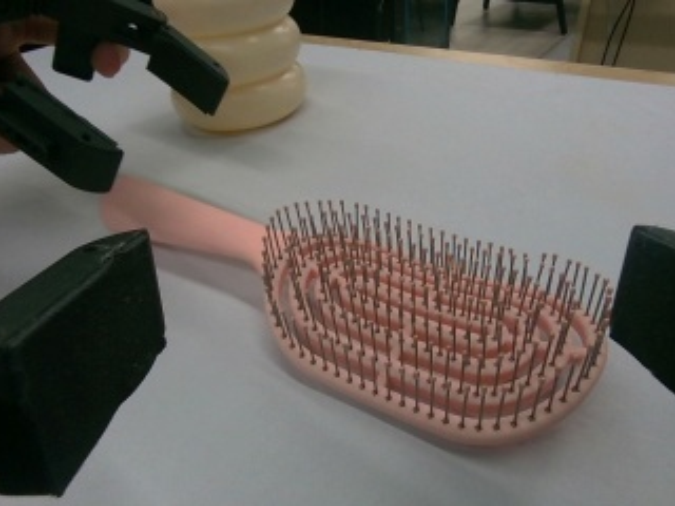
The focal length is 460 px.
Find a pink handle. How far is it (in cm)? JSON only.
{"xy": [188, 224], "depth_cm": 21.8}
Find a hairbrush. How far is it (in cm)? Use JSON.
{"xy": [448, 332], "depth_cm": 15.4}
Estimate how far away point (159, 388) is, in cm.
16.5
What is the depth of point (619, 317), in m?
0.09
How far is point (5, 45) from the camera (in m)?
0.20
